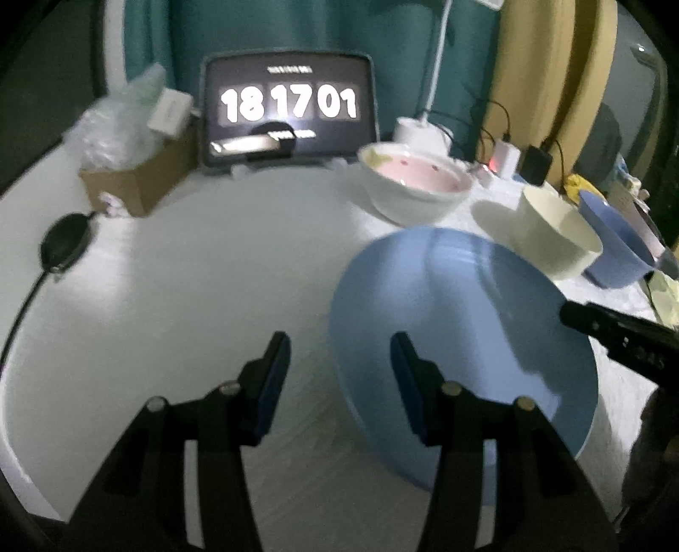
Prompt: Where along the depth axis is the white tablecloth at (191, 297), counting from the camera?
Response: 17.5 centimetres

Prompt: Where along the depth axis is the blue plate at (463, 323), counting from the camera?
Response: 16.5 centimetres

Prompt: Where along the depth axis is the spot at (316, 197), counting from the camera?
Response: 28.2 centimetres

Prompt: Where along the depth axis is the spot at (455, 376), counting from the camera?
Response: 13.7 centimetres

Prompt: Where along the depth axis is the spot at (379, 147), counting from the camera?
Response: 27.1 centimetres

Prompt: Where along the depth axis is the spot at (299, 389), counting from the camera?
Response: 13.9 centimetres

